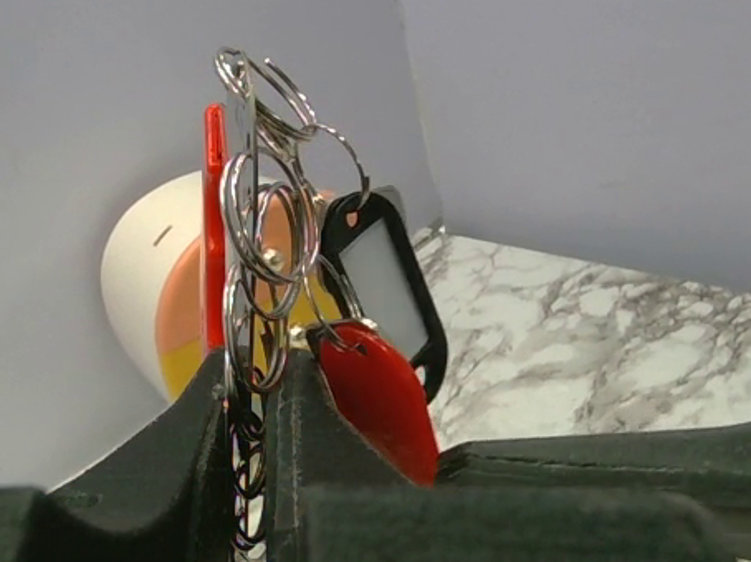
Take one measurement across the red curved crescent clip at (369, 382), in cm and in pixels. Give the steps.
Actual span ~ 3.0 cm
Edge pixels: (315, 328), (437, 450)
Span in the image = sqrt((437 - 315)**2 + (450 - 328)**2) = 173 px
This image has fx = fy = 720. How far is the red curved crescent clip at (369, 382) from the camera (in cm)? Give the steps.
Distance from the camera = focal length * actual span / span in the image = 720 * 3.0 / 173 = 12.5 cm
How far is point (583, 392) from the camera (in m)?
0.651
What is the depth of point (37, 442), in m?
0.715
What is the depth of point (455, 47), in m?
0.885
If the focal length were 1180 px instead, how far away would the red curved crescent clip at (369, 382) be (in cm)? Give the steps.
Distance from the camera = focal length * actual span / span in the image = 1180 * 3.0 / 173 = 20.5 cm
